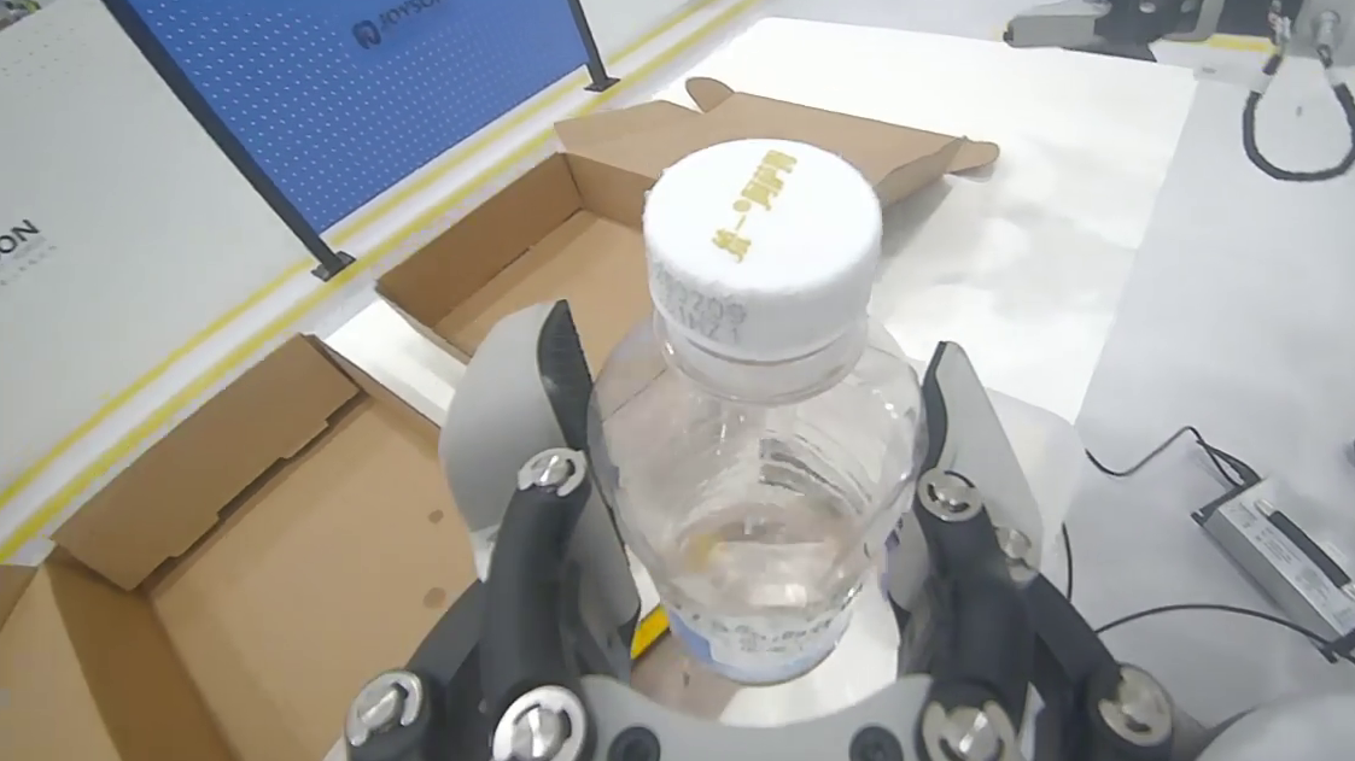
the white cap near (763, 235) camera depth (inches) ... 3.0
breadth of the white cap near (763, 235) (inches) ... 1.2
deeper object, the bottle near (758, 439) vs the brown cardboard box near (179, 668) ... brown cardboard box
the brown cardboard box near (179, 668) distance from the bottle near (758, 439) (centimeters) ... 47.4
